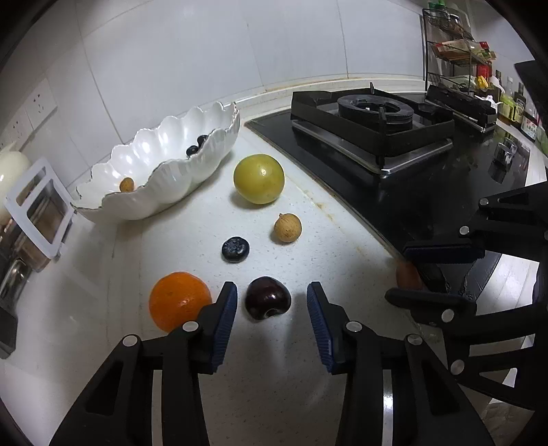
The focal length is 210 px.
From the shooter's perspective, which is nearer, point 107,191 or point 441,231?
point 441,231

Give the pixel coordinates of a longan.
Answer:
(288,227)

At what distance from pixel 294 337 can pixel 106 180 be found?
37.0 centimetres

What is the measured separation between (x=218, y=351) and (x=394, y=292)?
101 mm

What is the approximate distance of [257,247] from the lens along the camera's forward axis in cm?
17.4

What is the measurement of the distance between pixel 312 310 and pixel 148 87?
0.467m

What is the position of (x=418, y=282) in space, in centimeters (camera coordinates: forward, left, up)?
(11.2, -9.7, -3.3)

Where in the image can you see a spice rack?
(455, 44)

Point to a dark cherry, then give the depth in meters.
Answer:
(267, 302), 0.120 meters

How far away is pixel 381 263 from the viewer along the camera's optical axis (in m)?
0.141

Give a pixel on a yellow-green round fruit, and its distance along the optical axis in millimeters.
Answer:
(259,178), 178 millimeters

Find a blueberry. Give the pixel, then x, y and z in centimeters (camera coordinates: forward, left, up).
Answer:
(235, 249), at (16.0, 2.8, -1.3)

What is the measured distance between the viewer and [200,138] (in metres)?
0.291

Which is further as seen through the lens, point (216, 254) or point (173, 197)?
point (173, 197)

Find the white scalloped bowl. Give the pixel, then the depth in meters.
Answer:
[171, 185], 0.186 meters

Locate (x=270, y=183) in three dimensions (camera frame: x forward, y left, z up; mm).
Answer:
(181, 1, 43)

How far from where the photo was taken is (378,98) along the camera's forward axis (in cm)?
26.5

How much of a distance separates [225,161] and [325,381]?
28.5 cm

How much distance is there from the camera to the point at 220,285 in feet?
0.510

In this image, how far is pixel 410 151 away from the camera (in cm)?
18.5

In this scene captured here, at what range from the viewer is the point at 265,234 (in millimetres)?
181

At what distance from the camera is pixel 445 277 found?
0.364 feet
